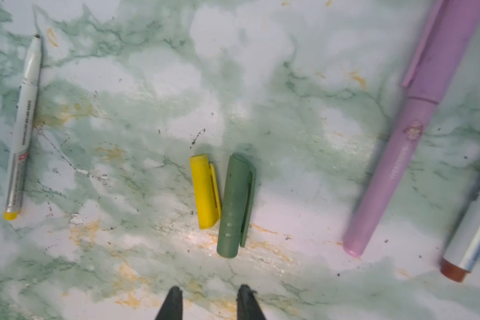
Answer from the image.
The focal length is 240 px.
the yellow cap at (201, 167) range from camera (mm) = 142
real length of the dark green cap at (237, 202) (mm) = 57
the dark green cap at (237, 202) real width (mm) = 18
